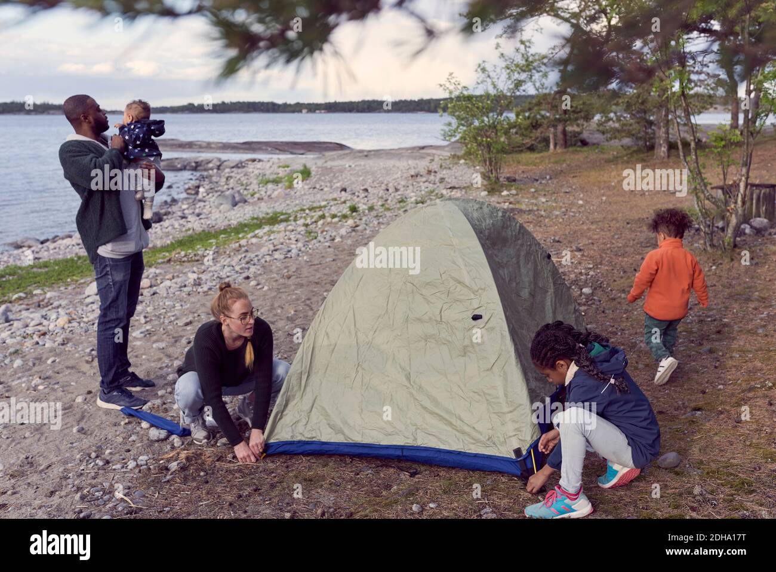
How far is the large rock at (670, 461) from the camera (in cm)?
443.8
